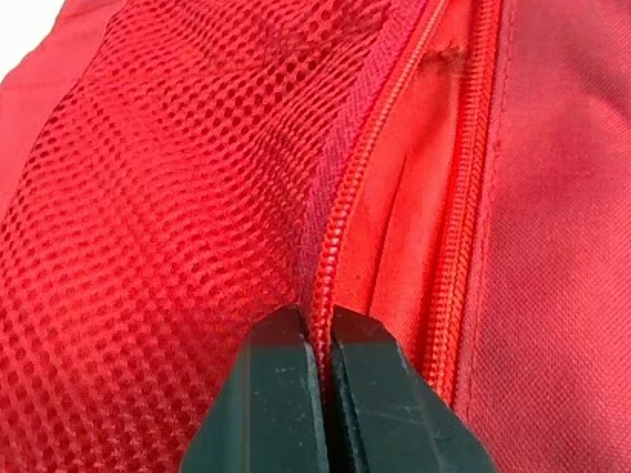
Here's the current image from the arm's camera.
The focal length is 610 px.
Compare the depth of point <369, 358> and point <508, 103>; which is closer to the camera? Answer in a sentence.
Point <369, 358> is closer to the camera.

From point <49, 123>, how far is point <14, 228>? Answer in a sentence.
It comes to 3.6 centimeters.

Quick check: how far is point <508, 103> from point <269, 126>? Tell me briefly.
About 5.0 centimeters.

